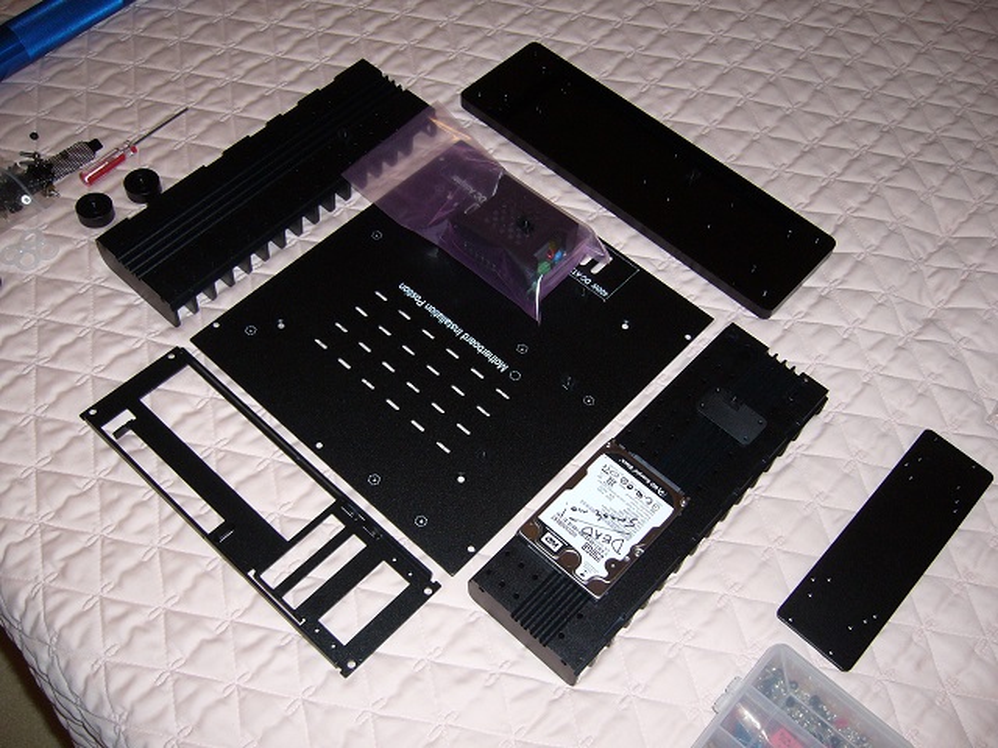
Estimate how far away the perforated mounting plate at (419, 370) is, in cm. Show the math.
Edges: (361, 498), (611, 248)
Actual size: about 27.3 cm
Apparent size = sqrt((611 - 361)^2 + (498 - 248)^2) = 354 px
Focal length: about 1010 px
Depth = focal length * actual size / apparent size = 1010 * 27.3 / 354 = 77.9 cm
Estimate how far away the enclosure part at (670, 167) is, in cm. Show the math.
Edges: (491, 70), (802, 285)
Actual size: about 32.8 cm
Apparent size = sqrt((802 - 491)^2 + (285 - 70)^2) = 378 px
Depth = focal length * actual size / apparent size = 1010 * 32.8 / 378 = 87.6 cm
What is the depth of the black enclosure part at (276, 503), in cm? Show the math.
Edges: (133, 375), (394, 631)
Actual size: about 25.0 cm
Apparent size = sqrt((394 - 133)^2 + (631 - 375)^2) = 366 px
Depth = focal length * actual size / apparent size = 1010 * 25.0 / 366 = 69.0 cm
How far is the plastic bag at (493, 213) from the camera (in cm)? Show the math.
Edges: (387, 138), (563, 279)
Actual size: about 18.5 cm
Apparent size = sqrt((563 - 387)^2 + (279 - 138)^2) = 226 px
Depth = focal length * actual size / apparent size = 1010 * 18.5 / 226 = 82.7 cm
